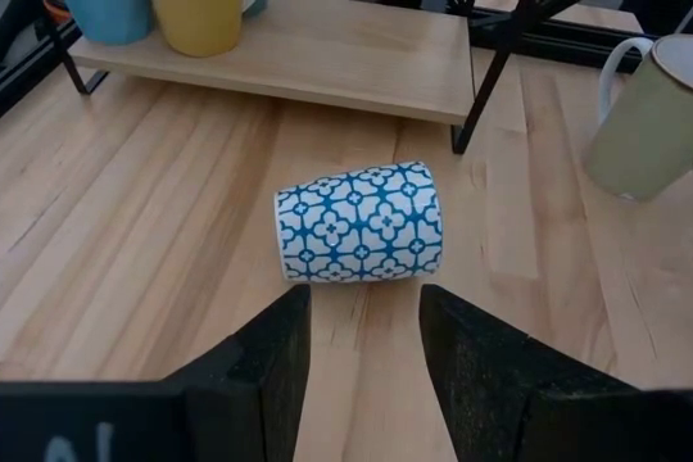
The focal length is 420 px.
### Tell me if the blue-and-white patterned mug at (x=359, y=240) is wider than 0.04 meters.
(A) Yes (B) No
A

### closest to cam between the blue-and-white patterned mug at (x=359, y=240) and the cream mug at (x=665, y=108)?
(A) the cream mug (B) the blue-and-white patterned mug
B

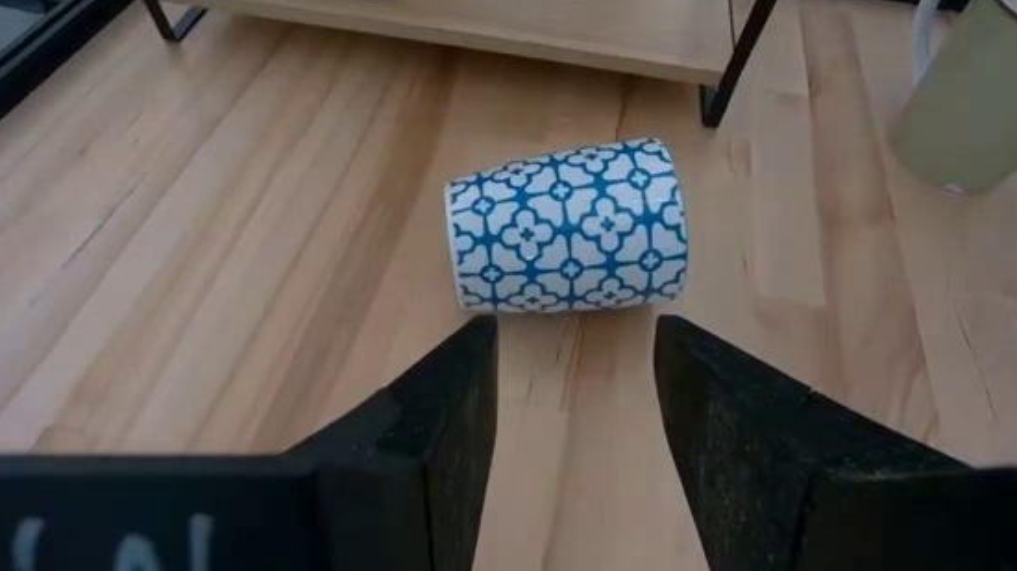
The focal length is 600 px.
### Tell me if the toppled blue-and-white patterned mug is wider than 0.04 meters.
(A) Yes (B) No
A

